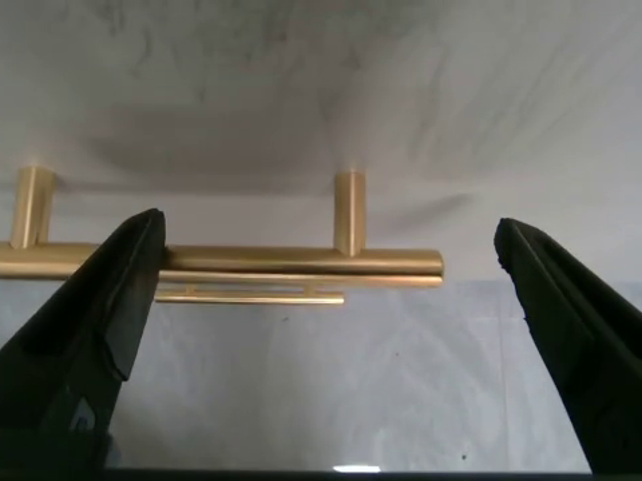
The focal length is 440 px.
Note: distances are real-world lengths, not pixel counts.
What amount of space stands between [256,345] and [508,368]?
0.976 feet

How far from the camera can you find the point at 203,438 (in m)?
0.493

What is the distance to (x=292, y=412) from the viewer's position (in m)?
0.498

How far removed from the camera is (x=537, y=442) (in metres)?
0.508

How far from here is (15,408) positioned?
6.8cm

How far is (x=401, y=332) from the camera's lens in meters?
0.515

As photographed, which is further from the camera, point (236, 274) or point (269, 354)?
point (269, 354)

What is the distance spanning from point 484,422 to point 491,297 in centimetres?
14.4

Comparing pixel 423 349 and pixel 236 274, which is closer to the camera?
pixel 236 274

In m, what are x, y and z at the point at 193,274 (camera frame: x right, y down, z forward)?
(-0.039, 0.011, 0.133)

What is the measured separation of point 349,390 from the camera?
503 mm

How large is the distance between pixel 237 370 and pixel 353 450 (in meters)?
0.160

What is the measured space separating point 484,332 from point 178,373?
0.361 m

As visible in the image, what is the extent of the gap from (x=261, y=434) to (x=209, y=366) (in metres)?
0.098

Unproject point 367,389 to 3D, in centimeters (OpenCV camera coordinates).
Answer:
(5.3, 17.1, 50.4)

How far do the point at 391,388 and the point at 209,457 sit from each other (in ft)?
0.731

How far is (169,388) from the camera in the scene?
0.493 meters

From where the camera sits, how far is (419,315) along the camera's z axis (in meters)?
0.518

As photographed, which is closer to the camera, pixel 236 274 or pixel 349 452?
pixel 236 274

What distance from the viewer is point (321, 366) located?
50.5cm

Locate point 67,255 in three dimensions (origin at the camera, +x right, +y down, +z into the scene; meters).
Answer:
(-0.077, 0.005, 0.130)
